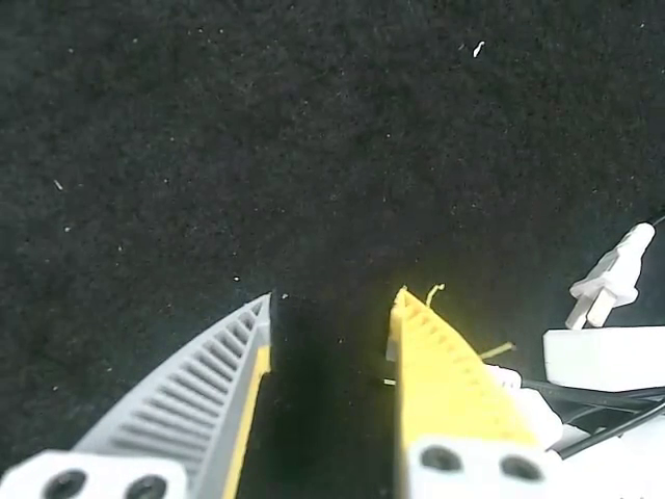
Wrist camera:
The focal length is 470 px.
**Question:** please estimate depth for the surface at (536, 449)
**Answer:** 7.6 centimetres.

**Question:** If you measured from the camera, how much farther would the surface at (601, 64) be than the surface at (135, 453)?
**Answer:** 11.2 centimetres.

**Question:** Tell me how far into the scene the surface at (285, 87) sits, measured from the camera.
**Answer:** 15.4 centimetres.

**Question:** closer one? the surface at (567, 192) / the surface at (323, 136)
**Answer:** The surface at (323, 136).

